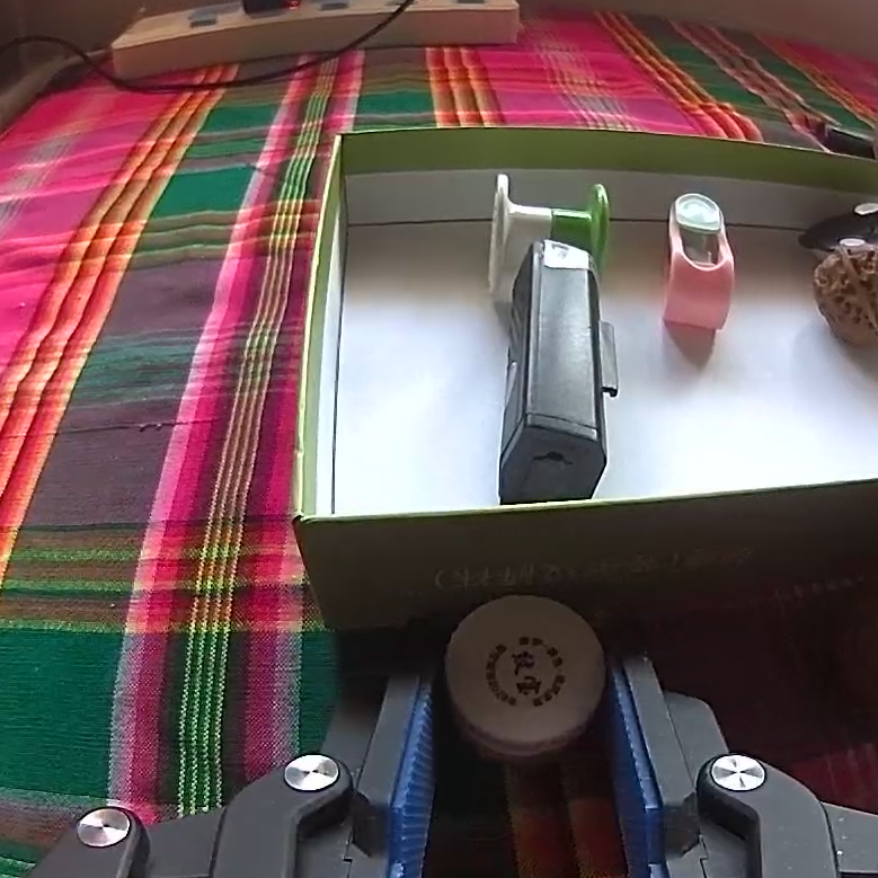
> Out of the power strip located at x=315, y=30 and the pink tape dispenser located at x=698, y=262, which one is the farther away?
the power strip
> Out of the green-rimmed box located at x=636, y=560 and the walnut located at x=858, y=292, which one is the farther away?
the walnut
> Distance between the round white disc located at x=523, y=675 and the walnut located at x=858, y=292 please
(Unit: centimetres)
Roughly 15.2 centimetres.
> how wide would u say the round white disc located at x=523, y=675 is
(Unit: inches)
Roughly 1.0 inches.
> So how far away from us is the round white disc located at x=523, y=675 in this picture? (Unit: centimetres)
Estimated at 10.7 centimetres.
